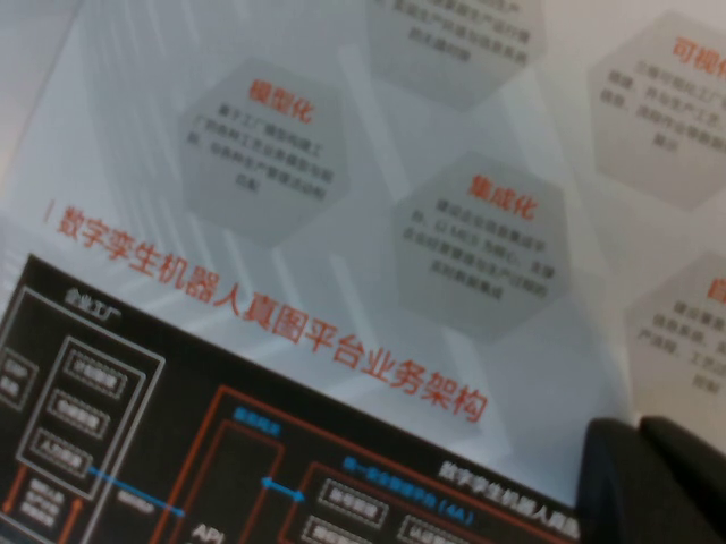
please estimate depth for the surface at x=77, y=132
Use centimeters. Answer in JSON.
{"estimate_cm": 13.9}
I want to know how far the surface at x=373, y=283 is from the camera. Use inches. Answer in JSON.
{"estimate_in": 5.2}
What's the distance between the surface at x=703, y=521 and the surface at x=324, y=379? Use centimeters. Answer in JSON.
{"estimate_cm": 6.9}
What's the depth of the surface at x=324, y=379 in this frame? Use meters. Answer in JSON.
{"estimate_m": 0.132}
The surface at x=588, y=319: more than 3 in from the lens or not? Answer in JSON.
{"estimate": true}
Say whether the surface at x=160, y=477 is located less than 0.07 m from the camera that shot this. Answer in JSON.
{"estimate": false}
